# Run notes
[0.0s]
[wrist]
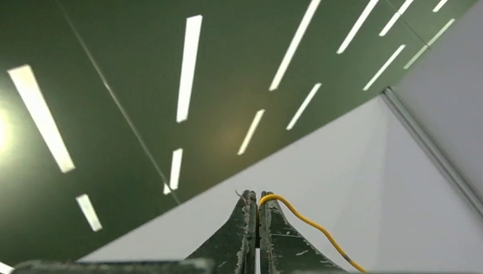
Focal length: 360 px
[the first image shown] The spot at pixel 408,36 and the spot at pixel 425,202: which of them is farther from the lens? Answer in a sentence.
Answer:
That's the spot at pixel 408,36.
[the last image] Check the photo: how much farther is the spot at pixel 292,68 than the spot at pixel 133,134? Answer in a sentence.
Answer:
I'd say 22.7 cm.
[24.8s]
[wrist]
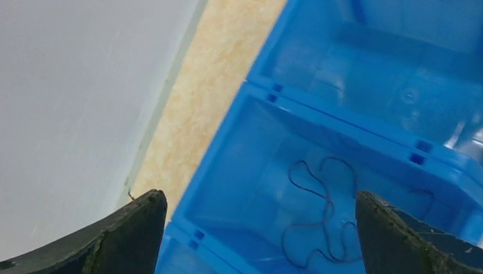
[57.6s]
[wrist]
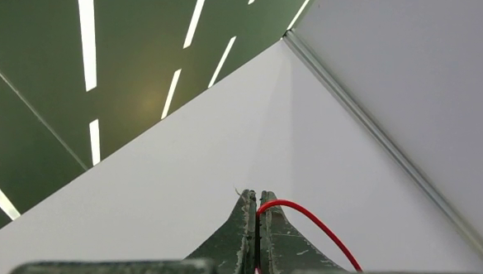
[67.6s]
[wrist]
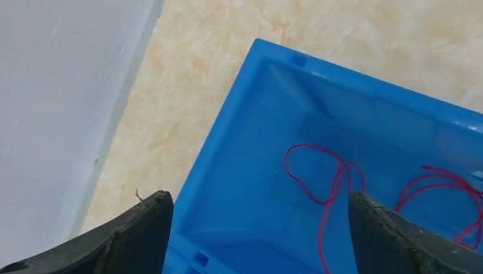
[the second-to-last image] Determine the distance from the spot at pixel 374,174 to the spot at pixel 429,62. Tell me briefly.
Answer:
Approximately 32.9 cm.
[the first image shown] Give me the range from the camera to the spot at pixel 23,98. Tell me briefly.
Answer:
About 98.9 cm from the camera.
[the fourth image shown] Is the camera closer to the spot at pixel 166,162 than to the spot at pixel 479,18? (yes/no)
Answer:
no
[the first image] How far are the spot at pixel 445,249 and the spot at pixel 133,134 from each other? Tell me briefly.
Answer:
Approximately 88.4 cm.
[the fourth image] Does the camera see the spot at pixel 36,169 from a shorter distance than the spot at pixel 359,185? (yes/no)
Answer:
no
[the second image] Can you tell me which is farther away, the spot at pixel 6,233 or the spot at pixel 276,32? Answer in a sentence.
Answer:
That would be the spot at pixel 6,233.
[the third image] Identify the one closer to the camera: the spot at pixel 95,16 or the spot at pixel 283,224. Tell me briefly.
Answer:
The spot at pixel 283,224.
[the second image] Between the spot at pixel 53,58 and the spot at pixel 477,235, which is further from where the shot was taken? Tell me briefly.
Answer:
The spot at pixel 53,58.
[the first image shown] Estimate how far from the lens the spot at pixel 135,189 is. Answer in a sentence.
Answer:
Its depth is about 102.8 cm.
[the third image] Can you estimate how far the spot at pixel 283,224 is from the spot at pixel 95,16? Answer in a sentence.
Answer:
They're about 248.7 cm apart.
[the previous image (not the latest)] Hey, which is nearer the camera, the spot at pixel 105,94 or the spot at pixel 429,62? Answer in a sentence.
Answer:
The spot at pixel 429,62 is closer to the camera.
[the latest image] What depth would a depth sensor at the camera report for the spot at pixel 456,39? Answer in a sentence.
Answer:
The camera is 29.4 cm from the spot at pixel 456,39.
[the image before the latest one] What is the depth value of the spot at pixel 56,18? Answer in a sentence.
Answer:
It's 208.2 cm away.
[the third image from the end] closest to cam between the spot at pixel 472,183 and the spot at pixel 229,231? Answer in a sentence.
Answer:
The spot at pixel 472,183 is in front.
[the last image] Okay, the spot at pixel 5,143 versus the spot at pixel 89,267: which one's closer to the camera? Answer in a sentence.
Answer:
The spot at pixel 89,267 is closer.
